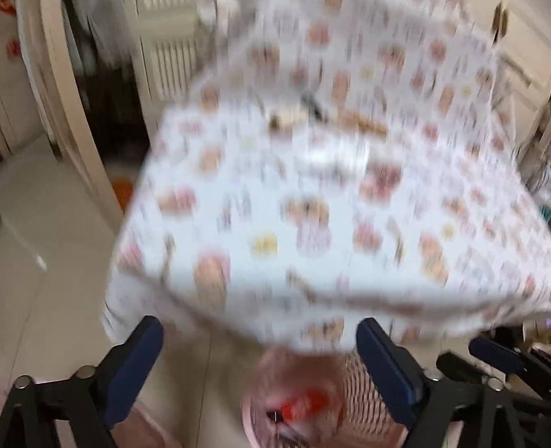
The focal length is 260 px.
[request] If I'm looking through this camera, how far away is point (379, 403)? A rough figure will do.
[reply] Point (379, 403) appears at a camera distance of 32 centimeters.
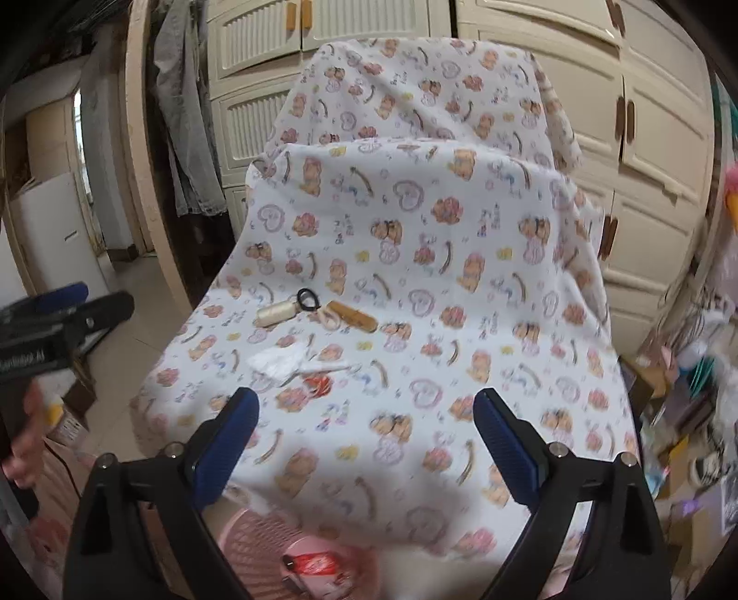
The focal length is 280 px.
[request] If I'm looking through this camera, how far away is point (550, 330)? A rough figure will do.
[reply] Point (550, 330) appears at a camera distance of 30 centimeters.
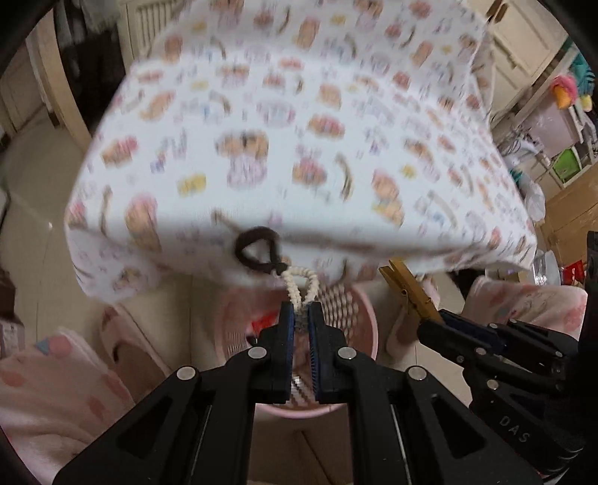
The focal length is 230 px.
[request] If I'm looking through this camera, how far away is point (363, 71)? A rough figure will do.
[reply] Point (363, 71) appears at a camera distance of 24 centimeters.
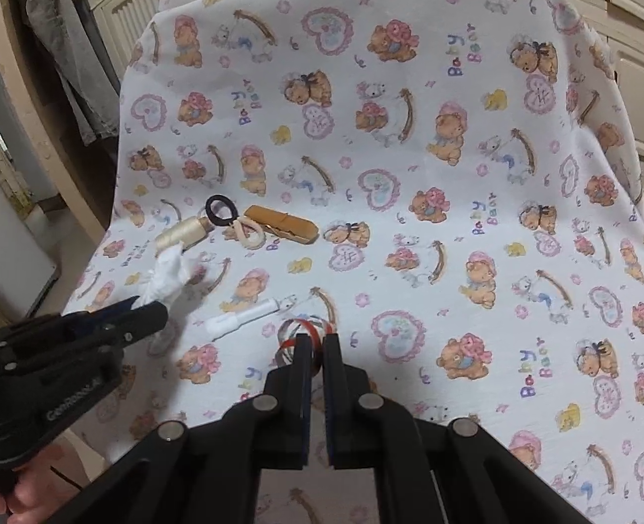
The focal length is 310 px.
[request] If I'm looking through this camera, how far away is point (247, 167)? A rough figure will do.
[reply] Point (247, 167) appears at a camera distance of 26 centimeters.
